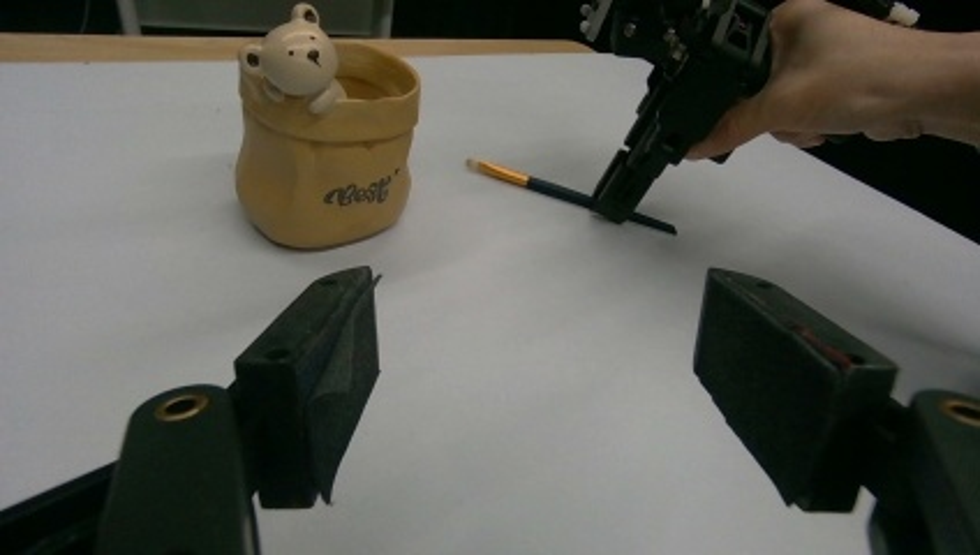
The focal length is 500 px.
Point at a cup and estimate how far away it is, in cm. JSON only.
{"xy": [329, 149], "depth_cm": 21.3}
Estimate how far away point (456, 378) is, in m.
0.21
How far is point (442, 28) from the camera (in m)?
1.80
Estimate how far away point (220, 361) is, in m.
0.19
